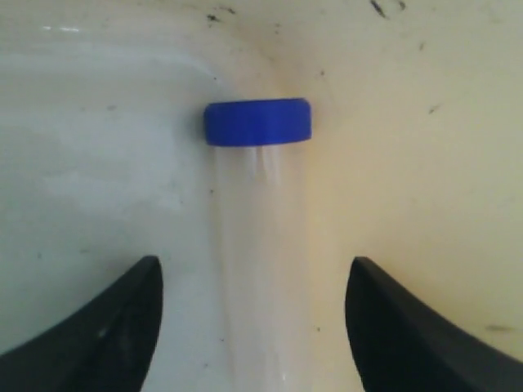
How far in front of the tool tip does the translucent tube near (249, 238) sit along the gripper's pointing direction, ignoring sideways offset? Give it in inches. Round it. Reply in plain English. In the pointing direction, the distance still to close between the jaws and the translucent tube near (249, 238) is 1 in.
